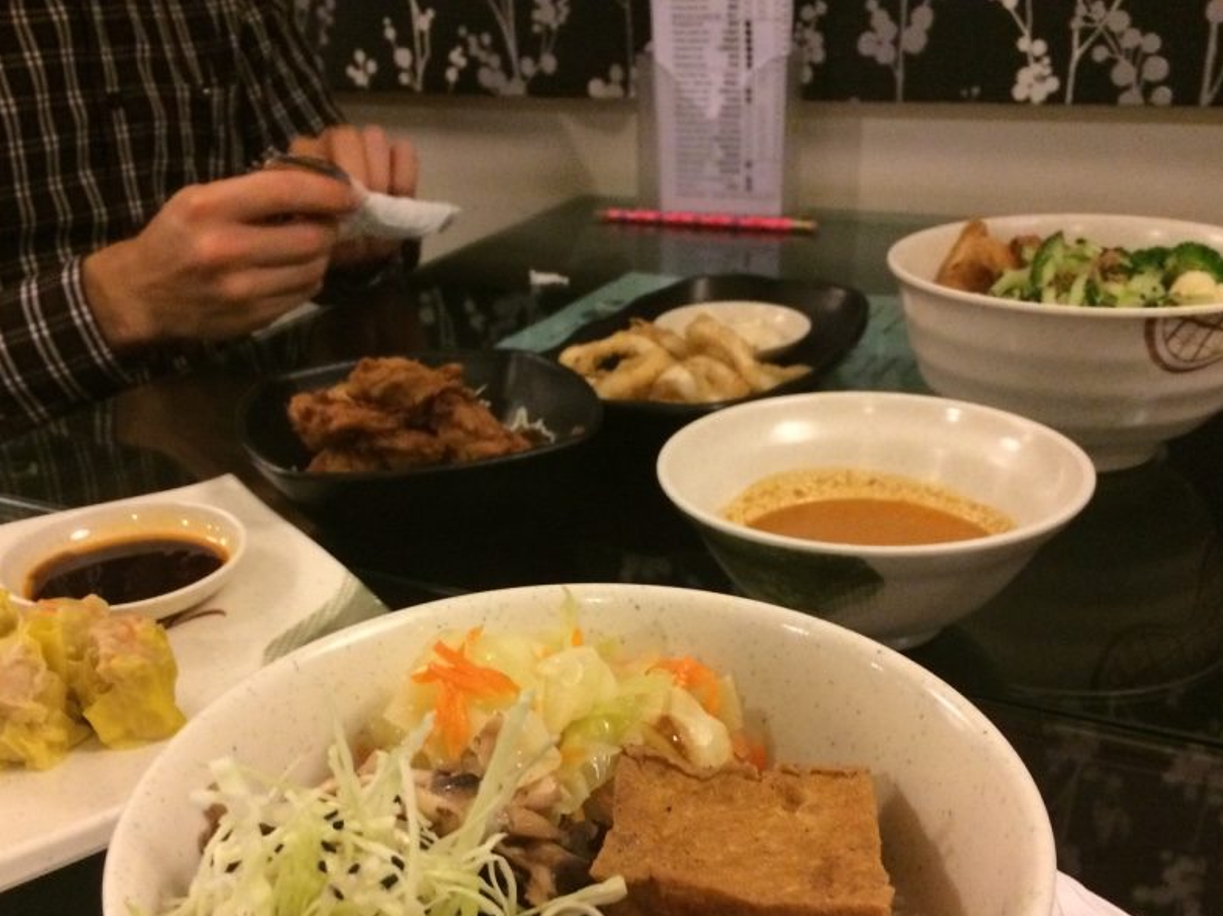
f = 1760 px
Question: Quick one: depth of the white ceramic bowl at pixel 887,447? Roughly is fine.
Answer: 56 cm

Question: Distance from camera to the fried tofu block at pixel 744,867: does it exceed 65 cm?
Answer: no

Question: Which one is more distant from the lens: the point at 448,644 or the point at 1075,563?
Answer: the point at 1075,563

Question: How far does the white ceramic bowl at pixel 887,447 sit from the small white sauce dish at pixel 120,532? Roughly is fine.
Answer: 25 cm

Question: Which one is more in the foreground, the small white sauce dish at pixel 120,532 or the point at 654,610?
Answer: the point at 654,610

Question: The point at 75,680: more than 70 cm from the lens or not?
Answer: no

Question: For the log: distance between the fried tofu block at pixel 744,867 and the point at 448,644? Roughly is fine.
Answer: 10 cm

